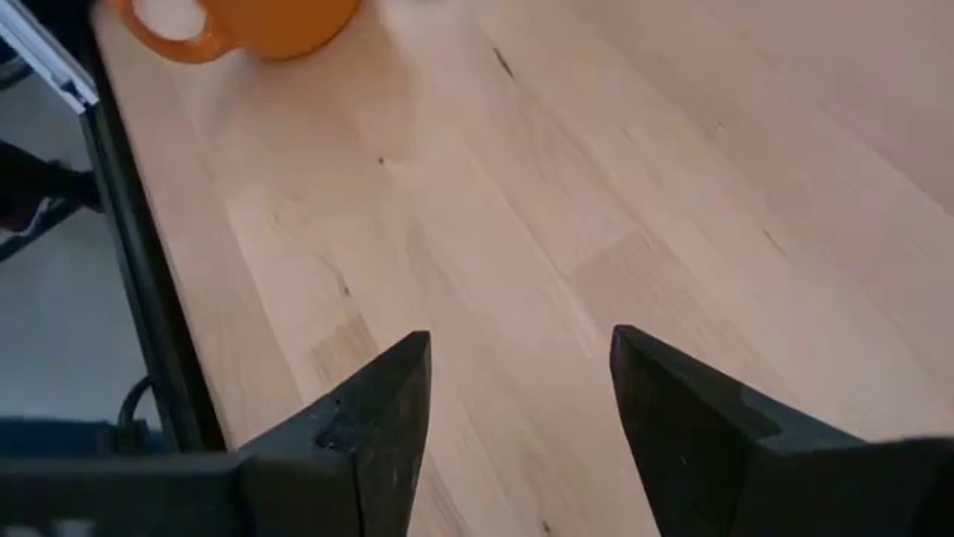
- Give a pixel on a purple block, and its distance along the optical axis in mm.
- No purple block in view, so I can't say.
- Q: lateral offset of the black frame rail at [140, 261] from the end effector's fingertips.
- It's 214 mm left.
